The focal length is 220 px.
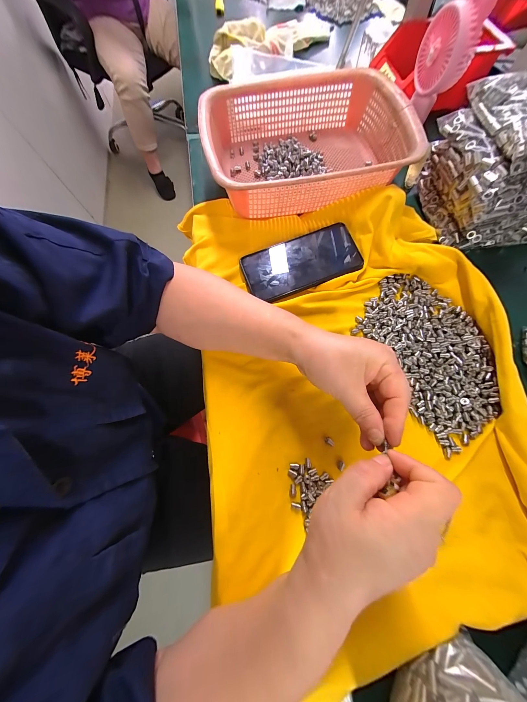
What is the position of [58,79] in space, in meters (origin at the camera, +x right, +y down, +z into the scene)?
(-1.116, -1.478, 1.217)

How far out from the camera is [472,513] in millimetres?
240

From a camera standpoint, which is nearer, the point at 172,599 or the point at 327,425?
the point at 327,425

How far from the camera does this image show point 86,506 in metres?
0.188

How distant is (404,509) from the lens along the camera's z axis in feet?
0.444

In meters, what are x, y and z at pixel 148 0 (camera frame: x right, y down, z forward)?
(-0.485, -1.485, 0.949)

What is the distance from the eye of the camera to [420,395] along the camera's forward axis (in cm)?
26.9

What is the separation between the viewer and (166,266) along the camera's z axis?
0.797 feet

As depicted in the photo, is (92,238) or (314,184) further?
(314,184)

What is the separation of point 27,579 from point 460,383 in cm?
41.6

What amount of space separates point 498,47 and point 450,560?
2.393 feet

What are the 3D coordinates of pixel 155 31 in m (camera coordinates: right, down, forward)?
(-0.487, -1.434, 1.006)

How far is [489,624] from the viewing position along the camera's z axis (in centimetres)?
18.9

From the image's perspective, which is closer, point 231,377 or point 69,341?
point 69,341

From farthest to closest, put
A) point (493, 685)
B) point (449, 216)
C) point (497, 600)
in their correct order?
point (449, 216) > point (497, 600) > point (493, 685)

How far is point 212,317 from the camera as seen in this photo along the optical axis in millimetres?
230

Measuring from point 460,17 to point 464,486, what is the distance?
1.807ft

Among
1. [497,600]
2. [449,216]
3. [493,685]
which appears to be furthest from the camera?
[449,216]

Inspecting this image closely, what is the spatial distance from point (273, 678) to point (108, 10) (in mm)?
1983

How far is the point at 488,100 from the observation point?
10.24 inches

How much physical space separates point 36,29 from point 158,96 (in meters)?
0.575

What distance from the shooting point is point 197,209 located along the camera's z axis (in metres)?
0.353

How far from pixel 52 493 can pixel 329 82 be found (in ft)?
2.012
